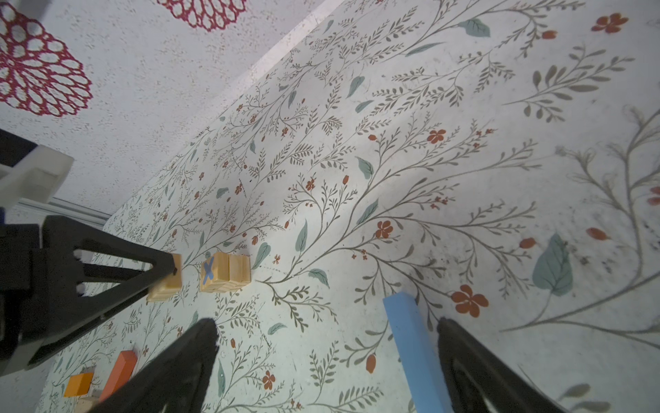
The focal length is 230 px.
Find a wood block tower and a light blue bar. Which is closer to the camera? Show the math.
Wood block tower: at (225, 268), depth ≈ 24.3 cm
Light blue bar: at (420, 360), depth ≈ 12.9 cm
Depths: 12.9 < 24.3
Closer: light blue bar
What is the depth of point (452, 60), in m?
0.223
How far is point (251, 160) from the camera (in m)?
0.363
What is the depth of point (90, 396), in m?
0.354
